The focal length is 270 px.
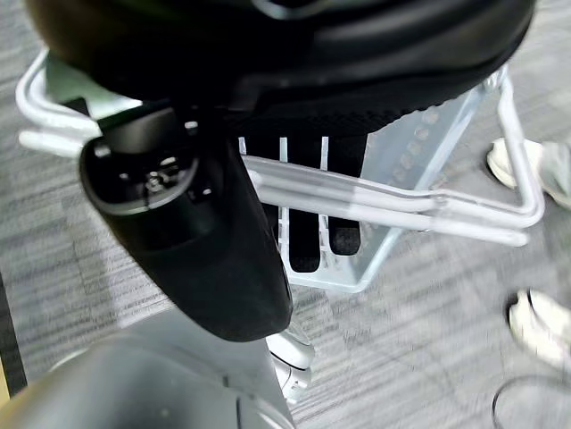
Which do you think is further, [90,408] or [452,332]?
[452,332]

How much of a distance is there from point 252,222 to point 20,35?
1.133 meters

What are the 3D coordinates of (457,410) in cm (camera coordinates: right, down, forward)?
(38.7, 42.2, 60.2)

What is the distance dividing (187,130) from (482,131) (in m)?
0.928

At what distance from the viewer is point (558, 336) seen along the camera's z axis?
641 mm

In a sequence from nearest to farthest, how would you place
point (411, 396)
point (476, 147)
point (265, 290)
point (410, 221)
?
point (265, 290) < point (410, 221) < point (411, 396) < point (476, 147)

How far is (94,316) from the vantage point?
0.591 meters

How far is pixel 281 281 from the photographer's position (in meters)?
0.083

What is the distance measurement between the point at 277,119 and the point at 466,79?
0.038m

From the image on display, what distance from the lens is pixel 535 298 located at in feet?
2.159

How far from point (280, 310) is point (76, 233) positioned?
72.7 centimetres

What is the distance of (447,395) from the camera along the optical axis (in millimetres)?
607

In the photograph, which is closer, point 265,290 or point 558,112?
point 265,290

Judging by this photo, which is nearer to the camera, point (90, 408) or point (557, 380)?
point (90, 408)

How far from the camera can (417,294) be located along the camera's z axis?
65.1 centimetres

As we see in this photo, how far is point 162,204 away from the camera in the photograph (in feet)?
0.152

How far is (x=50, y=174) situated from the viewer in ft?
2.142

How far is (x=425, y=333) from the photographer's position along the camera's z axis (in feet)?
2.076

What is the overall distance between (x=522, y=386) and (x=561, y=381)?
0.105m

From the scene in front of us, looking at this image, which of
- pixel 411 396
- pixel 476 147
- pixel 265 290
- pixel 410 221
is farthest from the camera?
pixel 476 147

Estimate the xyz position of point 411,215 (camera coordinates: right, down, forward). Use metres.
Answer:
(0.053, -0.003, 0.113)

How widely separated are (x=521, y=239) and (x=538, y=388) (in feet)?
2.490

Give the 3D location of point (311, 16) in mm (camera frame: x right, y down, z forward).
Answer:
(4, -30, 39)
